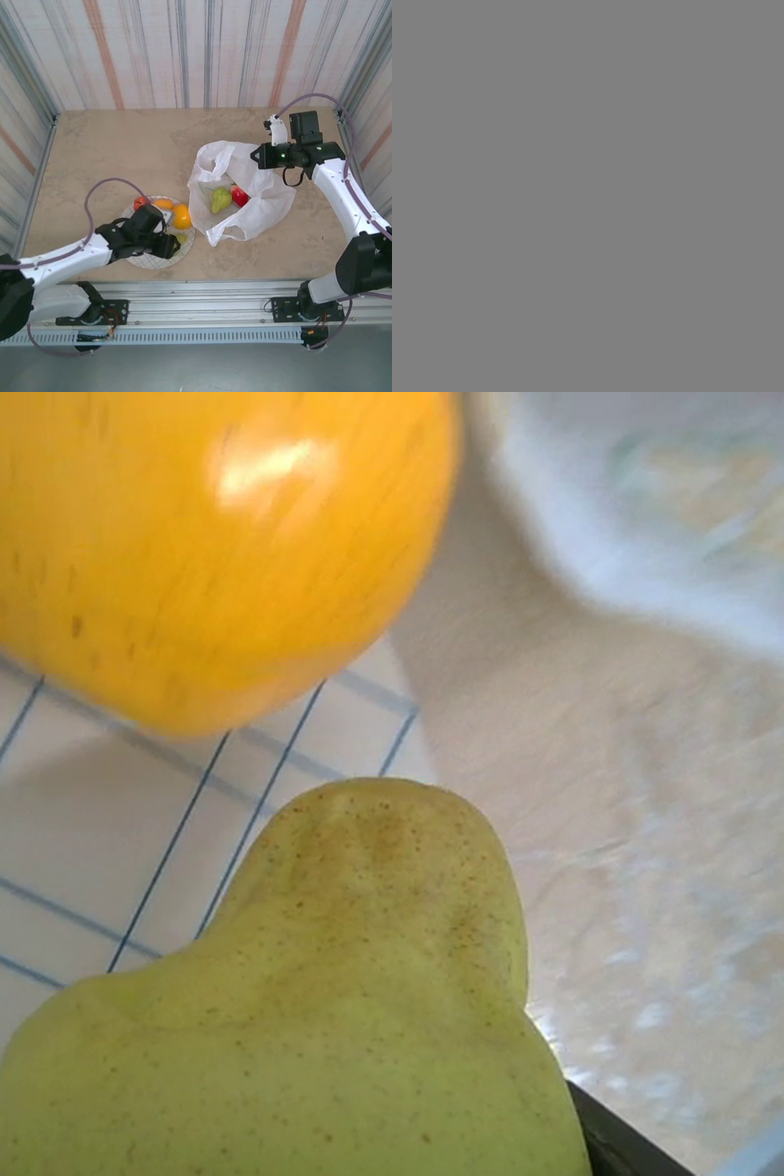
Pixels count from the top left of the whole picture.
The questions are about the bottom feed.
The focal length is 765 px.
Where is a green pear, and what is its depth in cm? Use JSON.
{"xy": [311, 1098], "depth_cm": 7.0}
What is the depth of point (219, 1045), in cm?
7.3
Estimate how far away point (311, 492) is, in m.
0.085
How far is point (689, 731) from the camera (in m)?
0.198
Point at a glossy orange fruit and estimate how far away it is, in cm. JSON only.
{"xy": [176, 530], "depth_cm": 8.3}
